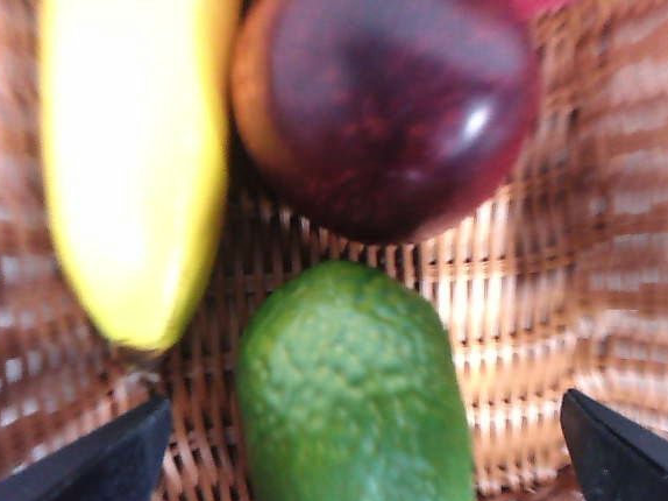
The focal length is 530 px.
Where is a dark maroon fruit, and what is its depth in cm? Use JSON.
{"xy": [384, 105], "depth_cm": 9.5}
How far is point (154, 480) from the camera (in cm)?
11.4
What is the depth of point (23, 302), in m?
0.117
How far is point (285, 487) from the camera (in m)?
0.103
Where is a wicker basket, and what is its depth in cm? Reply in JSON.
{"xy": [639, 232], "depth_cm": 14.1}
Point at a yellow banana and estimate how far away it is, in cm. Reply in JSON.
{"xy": [127, 163], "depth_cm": 11.1}
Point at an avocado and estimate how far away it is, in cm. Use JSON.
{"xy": [353, 409], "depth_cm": 10.3}
